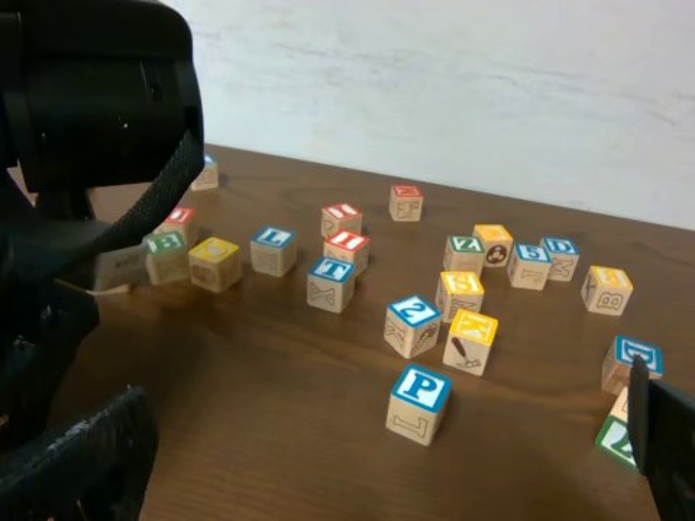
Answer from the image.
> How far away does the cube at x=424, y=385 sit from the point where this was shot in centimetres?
27.8
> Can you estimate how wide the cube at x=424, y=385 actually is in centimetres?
3.2
